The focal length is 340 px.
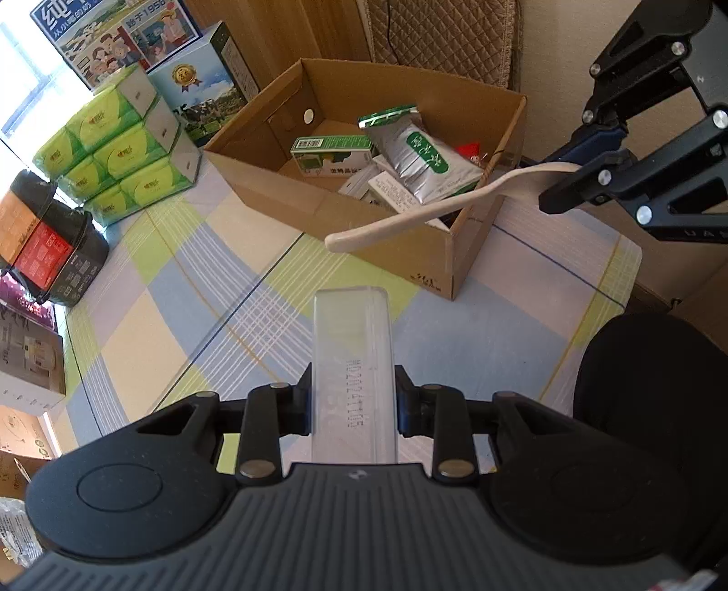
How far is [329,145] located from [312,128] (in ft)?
0.434

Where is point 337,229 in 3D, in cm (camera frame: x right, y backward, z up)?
(-2.2, -36.0, 6.4)

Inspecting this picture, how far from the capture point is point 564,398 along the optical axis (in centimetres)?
28.0

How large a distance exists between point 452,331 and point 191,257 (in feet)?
1.267

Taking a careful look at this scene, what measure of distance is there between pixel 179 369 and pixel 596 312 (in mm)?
513

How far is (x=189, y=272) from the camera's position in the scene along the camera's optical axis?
463mm

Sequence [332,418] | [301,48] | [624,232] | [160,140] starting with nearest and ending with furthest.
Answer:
[332,418] < [160,140] < [301,48] < [624,232]

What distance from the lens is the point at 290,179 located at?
1.014 ft

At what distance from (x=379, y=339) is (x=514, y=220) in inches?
13.04

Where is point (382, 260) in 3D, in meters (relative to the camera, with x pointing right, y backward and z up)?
(0.026, -0.364, 0.032)

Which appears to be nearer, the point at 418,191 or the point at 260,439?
the point at 260,439

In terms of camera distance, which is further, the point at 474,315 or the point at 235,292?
the point at 235,292

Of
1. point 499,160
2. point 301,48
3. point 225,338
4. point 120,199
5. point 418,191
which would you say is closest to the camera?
point 499,160

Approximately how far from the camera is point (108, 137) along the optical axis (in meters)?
0.398

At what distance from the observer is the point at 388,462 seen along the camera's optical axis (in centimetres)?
10.1

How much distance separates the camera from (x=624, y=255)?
318 mm

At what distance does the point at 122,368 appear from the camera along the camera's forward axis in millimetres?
420

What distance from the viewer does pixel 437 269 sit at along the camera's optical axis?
0.999 ft

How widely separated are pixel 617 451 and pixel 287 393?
100 mm

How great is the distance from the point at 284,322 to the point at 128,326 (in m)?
0.285

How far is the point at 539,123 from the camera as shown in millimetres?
760

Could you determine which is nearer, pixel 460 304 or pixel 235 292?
pixel 460 304

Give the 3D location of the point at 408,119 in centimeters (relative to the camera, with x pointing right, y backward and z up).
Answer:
(5.8, -35.3, 19.6)
